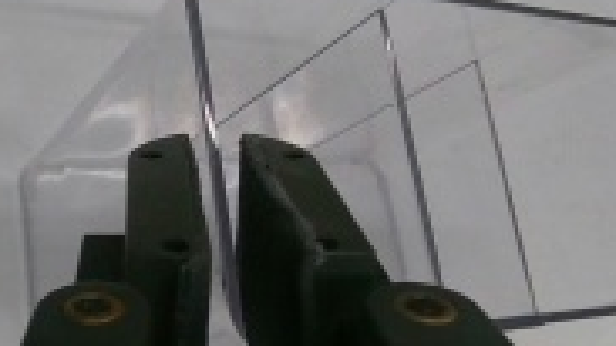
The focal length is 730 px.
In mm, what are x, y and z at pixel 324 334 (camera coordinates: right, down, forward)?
(2, 17, 80)

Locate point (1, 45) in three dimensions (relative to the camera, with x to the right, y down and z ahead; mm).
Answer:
(-85, -36, 194)

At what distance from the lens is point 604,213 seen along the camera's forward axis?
197 mm

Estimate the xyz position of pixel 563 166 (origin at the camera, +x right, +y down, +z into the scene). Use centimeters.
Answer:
(6.5, -0.2, 20.5)

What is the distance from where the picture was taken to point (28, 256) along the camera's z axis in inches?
7.17

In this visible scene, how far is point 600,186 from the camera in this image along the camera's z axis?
199 mm

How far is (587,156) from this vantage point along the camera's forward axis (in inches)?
7.92

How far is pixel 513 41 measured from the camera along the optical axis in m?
0.18

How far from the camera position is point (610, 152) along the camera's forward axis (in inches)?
7.76

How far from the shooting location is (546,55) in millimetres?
188

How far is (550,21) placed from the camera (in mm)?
171

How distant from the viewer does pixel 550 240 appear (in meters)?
0.20
